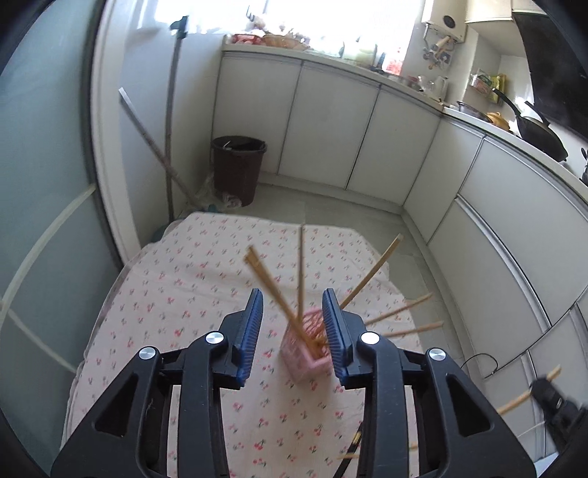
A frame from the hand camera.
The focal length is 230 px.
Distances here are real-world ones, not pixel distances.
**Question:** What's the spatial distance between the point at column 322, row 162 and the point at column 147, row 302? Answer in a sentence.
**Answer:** Measured point to point, the point at column 322, row 162 and the point at column 147, row 302 are 1084 mm apart.

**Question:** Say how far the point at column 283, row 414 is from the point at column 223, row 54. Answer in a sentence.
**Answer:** The point at column 223, row 54 lies at a distance from the point at column 283, row 414 of about 1324 mm.

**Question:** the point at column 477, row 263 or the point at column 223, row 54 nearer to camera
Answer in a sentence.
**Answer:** Measured from the camera, the closer of the point at column 477, row 263 and the point at column 223, row 54 is the point at column 477, row 263.

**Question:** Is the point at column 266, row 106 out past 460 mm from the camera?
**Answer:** yes

